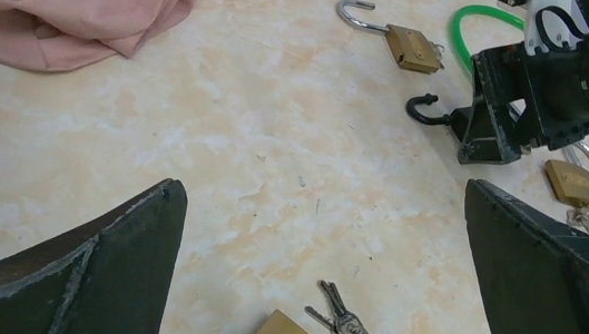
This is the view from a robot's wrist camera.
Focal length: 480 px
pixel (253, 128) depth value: 40.3 cm
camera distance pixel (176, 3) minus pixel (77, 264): 34.4 cm
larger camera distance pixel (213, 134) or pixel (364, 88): Pixel (364, 88)
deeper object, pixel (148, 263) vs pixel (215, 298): Pixel (215, 298)
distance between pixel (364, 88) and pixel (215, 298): 27.3 cm
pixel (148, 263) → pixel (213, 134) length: 26.8 cm
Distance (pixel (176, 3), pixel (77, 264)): 38.7 cm
